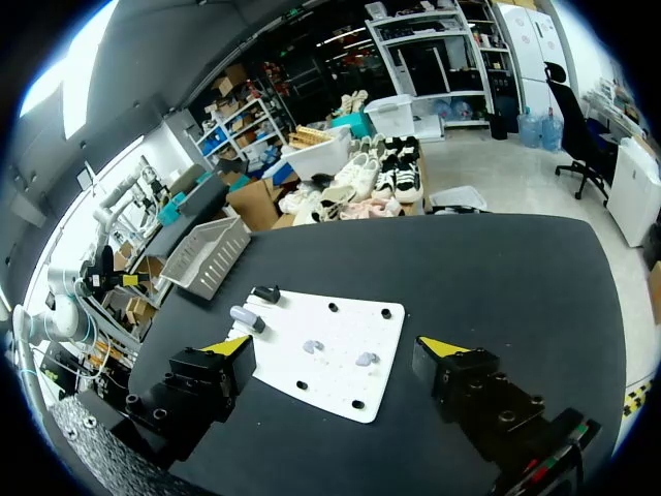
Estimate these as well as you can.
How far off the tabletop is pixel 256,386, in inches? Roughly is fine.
0in
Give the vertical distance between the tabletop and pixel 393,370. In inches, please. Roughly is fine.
0in
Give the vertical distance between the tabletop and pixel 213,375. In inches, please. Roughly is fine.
8in
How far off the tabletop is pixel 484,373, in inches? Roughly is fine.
7in
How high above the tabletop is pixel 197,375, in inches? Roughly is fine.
9in
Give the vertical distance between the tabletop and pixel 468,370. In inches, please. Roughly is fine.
7in
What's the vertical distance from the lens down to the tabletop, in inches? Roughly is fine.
10in
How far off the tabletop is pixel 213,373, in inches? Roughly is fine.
8in
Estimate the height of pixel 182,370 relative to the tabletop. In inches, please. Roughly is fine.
9in
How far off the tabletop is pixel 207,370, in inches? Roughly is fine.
9in
